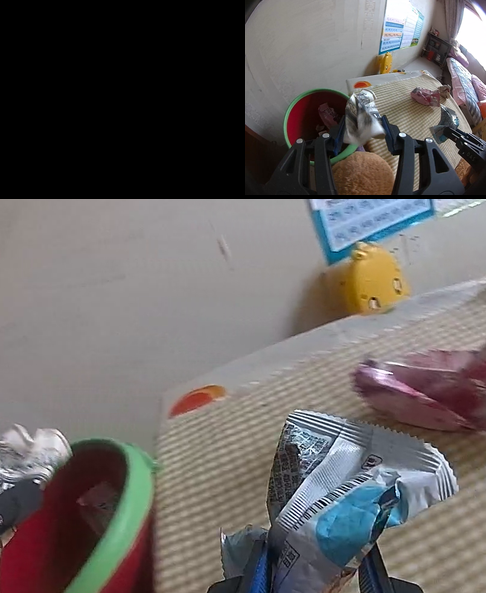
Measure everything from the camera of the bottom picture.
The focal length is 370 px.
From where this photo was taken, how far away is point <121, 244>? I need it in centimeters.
50.4 centimeters
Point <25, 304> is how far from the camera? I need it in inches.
18.1 inches
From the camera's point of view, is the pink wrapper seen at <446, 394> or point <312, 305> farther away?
point <312, 305>
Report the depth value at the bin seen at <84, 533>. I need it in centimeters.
45.6 centimeters
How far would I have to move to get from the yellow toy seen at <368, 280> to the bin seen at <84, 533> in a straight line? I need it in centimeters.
65.2 centimeters
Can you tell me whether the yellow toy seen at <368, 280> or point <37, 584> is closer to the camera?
point <37, 584>
